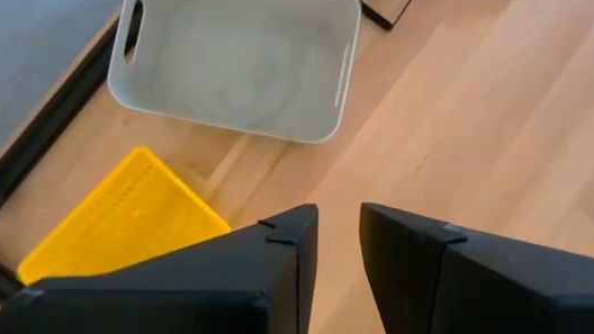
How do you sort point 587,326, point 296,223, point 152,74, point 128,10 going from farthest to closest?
point 152,74, point 128,10, point 296,223, point 587,326

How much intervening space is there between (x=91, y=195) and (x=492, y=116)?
41.5 centimetres

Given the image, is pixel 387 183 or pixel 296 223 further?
pixel 387 183

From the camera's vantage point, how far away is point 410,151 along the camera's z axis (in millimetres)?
392

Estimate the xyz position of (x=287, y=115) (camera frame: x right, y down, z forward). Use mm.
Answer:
(-10, -55, 386)

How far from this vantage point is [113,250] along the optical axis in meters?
0.36

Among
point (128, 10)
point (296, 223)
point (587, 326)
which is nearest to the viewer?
point (587, 326)

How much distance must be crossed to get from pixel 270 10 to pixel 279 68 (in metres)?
0.06

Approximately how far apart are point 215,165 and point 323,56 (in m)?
0.16

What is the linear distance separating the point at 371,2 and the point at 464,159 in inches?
7.84

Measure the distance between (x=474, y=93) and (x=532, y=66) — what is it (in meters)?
0.08

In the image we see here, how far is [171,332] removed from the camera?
0.118ft

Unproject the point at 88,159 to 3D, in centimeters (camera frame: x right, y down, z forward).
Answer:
(-21.4, -0.8, 37.7)

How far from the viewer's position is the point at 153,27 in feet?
1.18

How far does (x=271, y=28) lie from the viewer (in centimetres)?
38.5

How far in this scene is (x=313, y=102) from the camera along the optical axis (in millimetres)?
388

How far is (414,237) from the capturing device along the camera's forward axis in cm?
7.3

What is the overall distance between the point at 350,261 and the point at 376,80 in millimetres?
196

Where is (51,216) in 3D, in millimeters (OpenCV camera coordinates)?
(-250, 50, 374)

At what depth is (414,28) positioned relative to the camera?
39.6 cm

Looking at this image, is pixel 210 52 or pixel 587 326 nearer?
pixel 587 326

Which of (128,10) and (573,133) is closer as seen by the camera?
(128,10)

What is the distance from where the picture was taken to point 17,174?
36.8 cm
